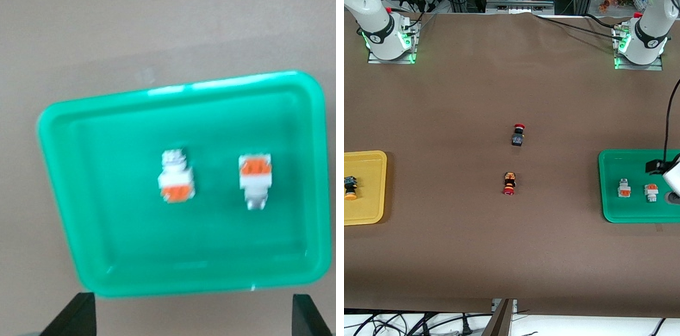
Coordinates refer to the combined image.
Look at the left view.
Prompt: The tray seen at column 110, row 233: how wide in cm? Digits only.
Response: 33.1

